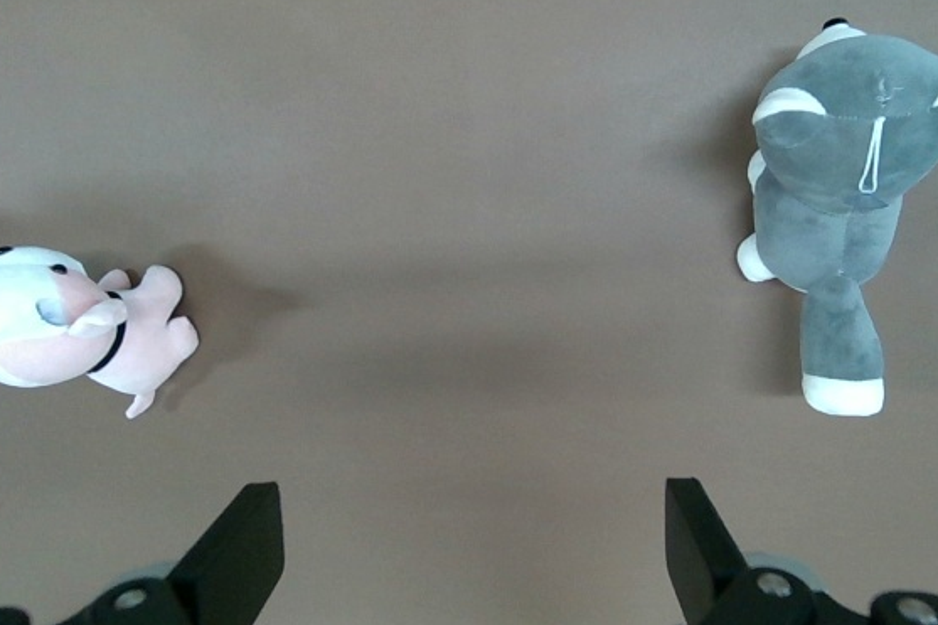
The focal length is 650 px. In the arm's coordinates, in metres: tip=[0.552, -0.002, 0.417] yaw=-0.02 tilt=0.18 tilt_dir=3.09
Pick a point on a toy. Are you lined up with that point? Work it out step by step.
Toy: at (863, 115)
Going straight down, the gripper lands at: (587, 268)
Error right in the image ≈ 0.173 m
Error up in the image ≈ 0.114 m
Image right, in the arm's axes = (cos(yaw), sin(yaw)) = (cos(-0.02), sin(-0.02)) = (1.000, -0.020)
Image up, in the arm's axes = (-sin(yaw), cos(yaw)) = (0.020, 1.000)
Move = error right × image right + error up × image up = 0.173 × (1.000, -0.020) + 0.114 × (0.020, 1.000) = (0.175, 0.111) m
Target = tip + move = (0.552, -0.002) + (0.175, 0.111) = (0.727, 0.109) m
Distance to move = √(0.175² + 0.111²) = 0.207 m
Lined up (within 0.02 m)? 0.207 ≥ 0.02, so no
